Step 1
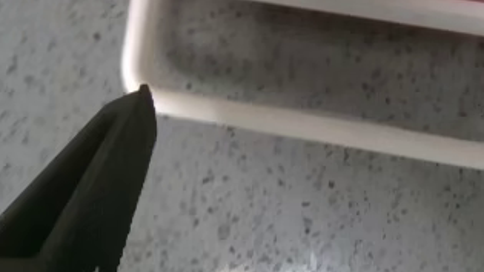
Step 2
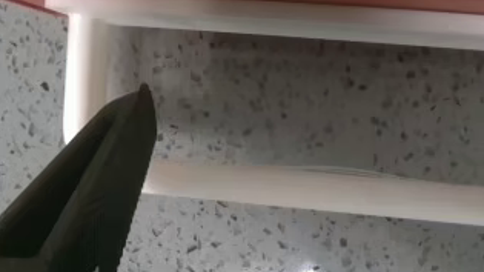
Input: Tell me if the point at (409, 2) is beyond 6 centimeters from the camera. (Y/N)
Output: Y
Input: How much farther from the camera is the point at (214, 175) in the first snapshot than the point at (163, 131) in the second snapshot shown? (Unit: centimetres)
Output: 3.9 centimeters
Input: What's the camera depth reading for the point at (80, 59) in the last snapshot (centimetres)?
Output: 14.5 centimeters
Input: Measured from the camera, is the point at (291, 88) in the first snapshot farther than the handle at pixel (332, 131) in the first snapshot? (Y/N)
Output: Y
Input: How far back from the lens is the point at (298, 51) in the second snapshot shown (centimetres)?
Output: 17.7 centimeters
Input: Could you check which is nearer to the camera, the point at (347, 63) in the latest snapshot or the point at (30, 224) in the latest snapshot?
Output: the point at (30, 224) in the latest snapshot
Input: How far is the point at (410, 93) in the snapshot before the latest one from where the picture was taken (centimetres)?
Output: 21.1 centimeters
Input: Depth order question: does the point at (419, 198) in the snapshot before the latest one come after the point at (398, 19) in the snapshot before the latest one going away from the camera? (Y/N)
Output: Y
